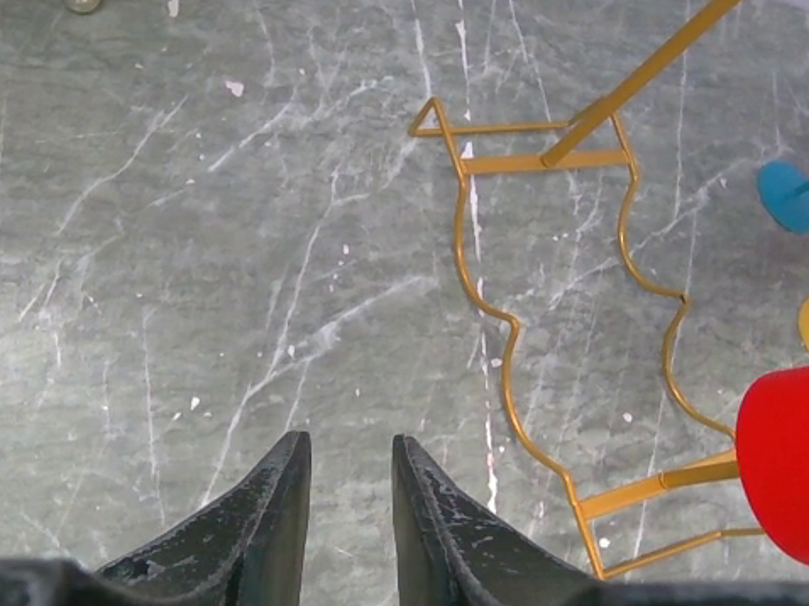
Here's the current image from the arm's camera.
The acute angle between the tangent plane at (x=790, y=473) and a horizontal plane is 76°.
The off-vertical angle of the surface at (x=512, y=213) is 90°.
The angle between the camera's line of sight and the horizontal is 58°.
